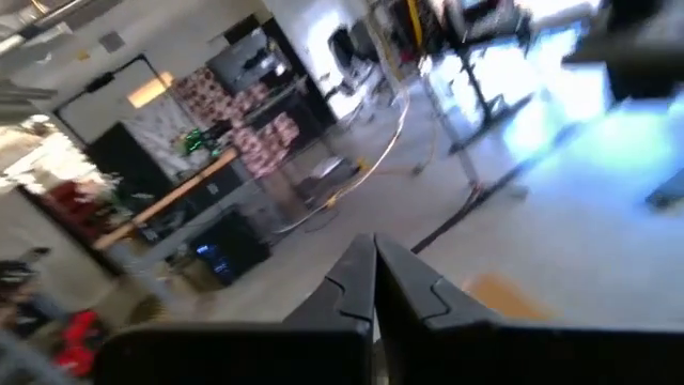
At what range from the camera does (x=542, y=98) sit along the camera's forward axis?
2446mm

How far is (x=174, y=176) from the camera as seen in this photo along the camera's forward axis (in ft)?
9.539

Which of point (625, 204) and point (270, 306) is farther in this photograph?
point (270, 306)

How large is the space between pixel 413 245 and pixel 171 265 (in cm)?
227.4

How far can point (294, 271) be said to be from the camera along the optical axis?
235.0 centimetres

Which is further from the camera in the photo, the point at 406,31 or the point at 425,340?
the point at 406,31

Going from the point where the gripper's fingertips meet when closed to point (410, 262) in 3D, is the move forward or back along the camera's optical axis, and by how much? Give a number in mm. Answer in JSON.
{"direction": "back", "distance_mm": 28}

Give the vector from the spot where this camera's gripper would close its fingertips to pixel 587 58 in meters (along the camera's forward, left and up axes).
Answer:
(0.267, -0.259, 0.162)

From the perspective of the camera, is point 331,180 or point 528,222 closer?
point 528,222

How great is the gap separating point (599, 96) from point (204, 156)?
2898 millimetres

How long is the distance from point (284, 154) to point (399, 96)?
66.07 inches

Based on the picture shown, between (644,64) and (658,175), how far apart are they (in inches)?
58.35

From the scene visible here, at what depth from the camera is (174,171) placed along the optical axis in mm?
2943

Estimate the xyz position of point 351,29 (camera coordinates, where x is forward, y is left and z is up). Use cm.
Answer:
(418.9, -12.7, 194.0)

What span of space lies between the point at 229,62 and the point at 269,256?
1539 mm

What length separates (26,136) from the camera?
3.514 m

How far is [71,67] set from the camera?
3.701 metres

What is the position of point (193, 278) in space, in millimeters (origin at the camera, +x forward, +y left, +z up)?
(3109, 1319, -799)

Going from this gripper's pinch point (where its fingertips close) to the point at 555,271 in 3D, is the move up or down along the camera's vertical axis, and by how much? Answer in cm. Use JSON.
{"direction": "down", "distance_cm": 28.9}

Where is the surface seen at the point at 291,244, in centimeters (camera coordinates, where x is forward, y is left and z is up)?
(269.3, 38.3, -42.3)

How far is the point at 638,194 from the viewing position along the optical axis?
1.381 m

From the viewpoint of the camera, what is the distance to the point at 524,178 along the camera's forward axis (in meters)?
1.855

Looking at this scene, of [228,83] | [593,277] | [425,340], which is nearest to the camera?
[425,340]

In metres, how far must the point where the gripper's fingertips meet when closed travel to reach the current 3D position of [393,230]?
2.036

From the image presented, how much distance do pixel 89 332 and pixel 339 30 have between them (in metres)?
3.972

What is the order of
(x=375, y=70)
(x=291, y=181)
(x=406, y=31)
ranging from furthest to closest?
(x=375, y=70) → (x=291, y=181) → (x=406, y=31)

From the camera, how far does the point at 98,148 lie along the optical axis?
9.540ft
